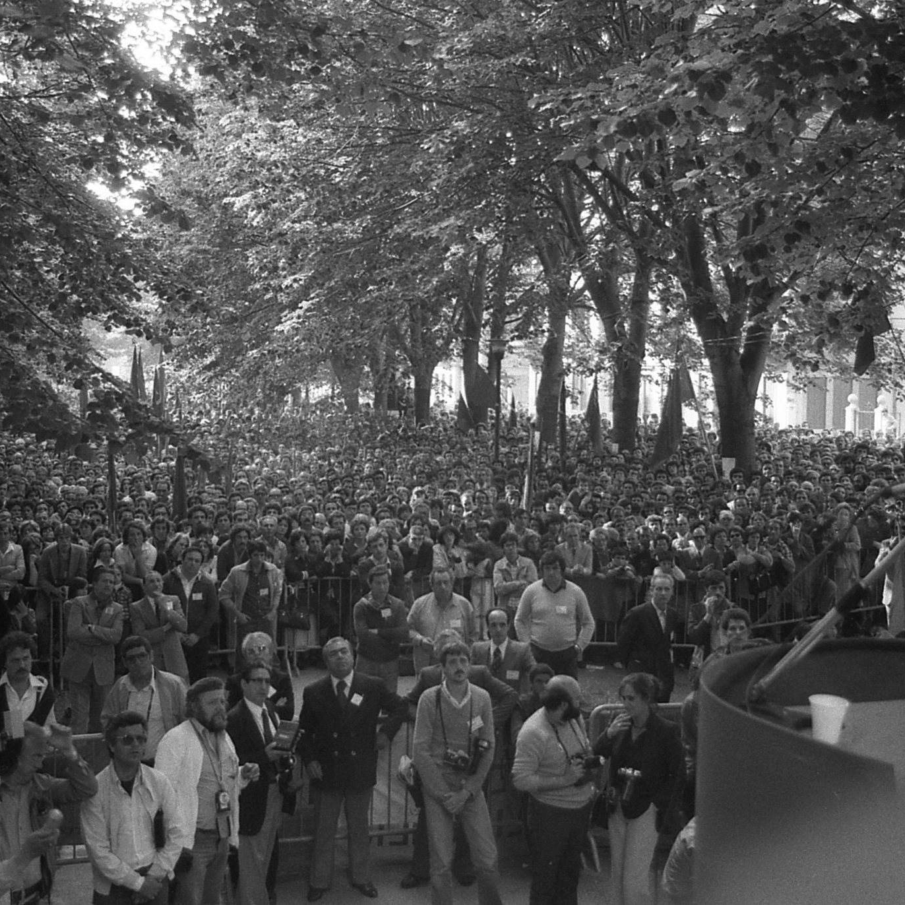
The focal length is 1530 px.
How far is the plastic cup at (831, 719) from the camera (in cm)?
224.6
